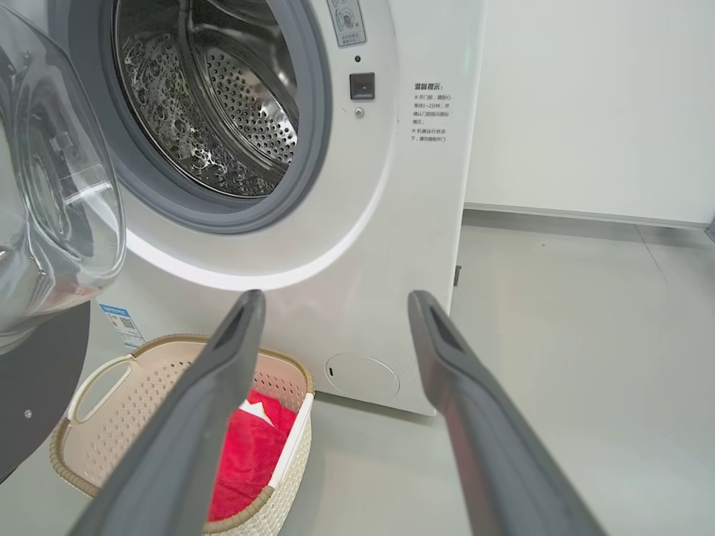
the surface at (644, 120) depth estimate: 76.8cm
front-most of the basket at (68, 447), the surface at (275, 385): the basket at (68, 447)
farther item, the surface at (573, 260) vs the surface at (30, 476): the surface at (573, 260)
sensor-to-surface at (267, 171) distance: 76.7cm
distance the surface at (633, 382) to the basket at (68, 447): 79.5cm
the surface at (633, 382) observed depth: 61.3cm
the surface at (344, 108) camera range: 32.2cm
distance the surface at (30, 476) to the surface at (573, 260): 109.8cm
